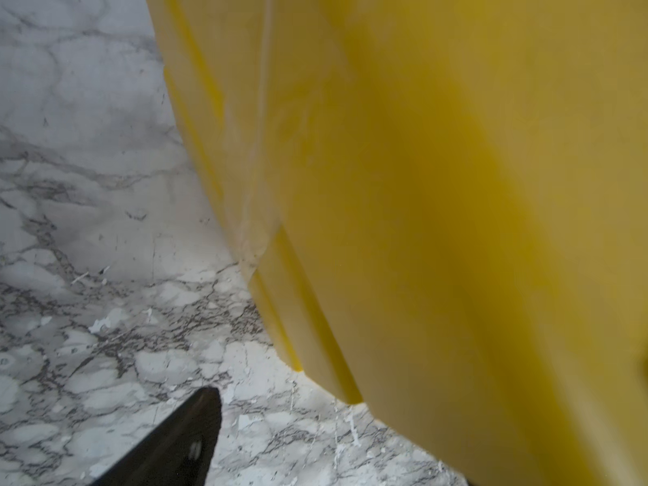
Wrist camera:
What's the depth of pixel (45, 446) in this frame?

Its depth is about 17.7cm.

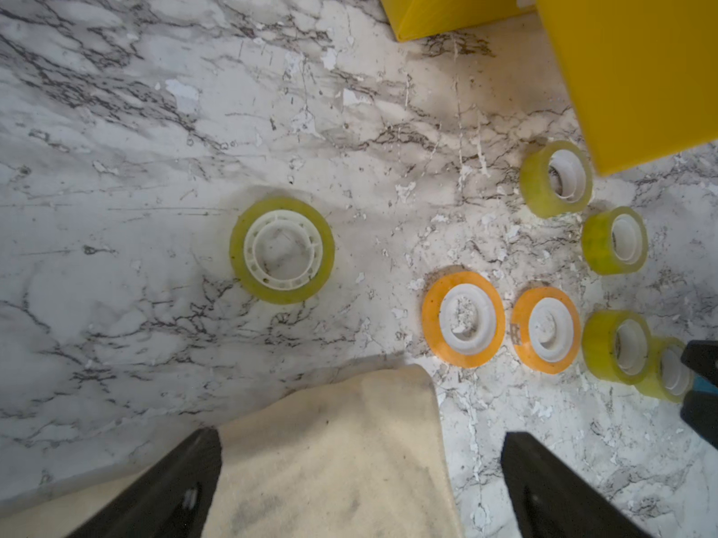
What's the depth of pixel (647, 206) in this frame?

Its depth is about 26.1cm.

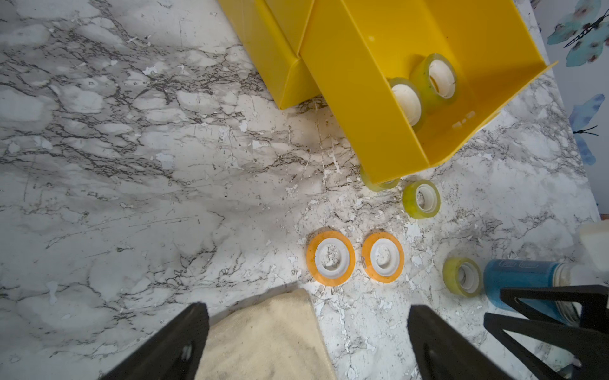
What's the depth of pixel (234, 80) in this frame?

Its depth is about 24.2cm.

